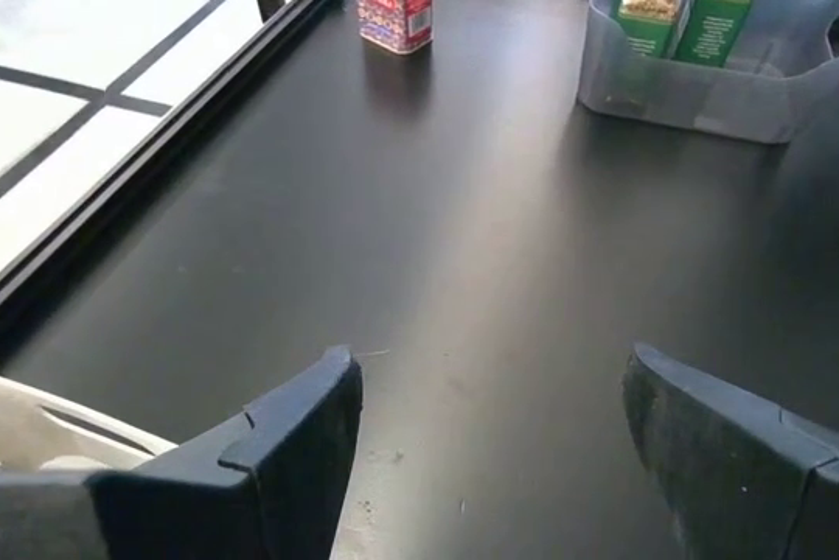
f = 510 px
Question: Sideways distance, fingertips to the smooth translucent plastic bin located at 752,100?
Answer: right: 22.6 centimetres

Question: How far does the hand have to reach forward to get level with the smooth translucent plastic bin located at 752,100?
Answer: ~31.4 centimetres

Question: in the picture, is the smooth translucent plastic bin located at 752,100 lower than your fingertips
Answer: no

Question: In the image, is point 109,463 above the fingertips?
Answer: no

